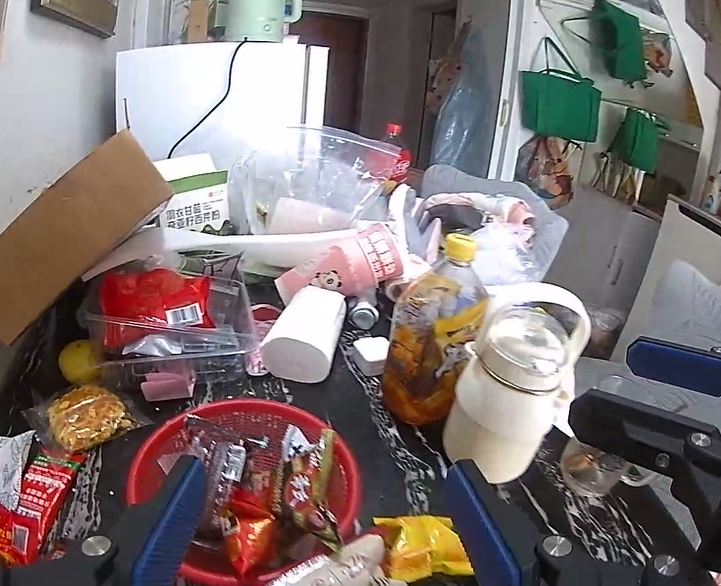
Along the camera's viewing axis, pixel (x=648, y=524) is 31.9 centimeters out.
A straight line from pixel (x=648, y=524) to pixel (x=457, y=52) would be 243.5 centimeters long.
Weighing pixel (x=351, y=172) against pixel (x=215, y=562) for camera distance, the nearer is pixel (x=215, y=562).
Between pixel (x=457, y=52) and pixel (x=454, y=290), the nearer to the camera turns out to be pixel (x=454, y=290).
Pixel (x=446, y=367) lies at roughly 39.1 centimeters from the camera.
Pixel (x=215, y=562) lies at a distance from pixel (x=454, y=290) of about 30.0 centimeters.
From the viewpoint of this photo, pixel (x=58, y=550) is 21.3 centimeters away.
